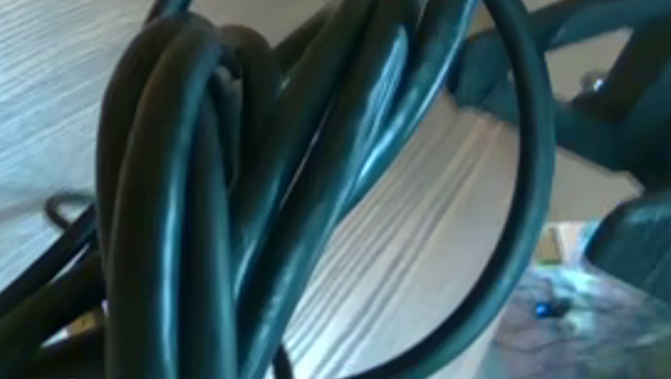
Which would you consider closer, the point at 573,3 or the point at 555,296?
the point at 573,3

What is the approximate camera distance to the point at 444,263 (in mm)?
694

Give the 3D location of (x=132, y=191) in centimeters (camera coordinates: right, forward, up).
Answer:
(-1.9, 7.3, 0.0)

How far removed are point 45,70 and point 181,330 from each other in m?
0.30

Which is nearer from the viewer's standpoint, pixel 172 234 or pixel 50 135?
pixel 172 234

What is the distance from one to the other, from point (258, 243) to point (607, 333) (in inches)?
102.71

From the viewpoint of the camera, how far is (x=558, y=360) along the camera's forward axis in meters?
2.55

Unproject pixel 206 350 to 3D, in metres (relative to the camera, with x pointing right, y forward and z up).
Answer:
(-0.011, 0.069, -0.014)

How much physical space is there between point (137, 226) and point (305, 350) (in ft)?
1.45

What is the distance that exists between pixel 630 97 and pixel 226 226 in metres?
0.17

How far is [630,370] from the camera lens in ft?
8.04

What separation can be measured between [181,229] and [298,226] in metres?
0.02

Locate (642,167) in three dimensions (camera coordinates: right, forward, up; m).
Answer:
(0.081, 0.236, 0.006)

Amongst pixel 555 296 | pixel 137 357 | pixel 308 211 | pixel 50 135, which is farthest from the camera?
pixel 555 296

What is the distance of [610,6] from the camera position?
0.644 feet

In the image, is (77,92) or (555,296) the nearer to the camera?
(77,92)

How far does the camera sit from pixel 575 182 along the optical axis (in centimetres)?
92.9

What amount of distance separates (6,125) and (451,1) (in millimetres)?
264

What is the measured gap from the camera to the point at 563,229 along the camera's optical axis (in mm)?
965

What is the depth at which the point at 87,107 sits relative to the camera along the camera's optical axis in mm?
359

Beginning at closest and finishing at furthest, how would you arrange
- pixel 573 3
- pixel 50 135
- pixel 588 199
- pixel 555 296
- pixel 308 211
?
pixel 308 211 → pixel 573 3 → pixel 50 135 → pixel 588 199 → pixel 555 296

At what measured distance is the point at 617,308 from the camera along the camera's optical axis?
256.9 centimetres

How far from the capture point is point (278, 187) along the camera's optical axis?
0.288ft
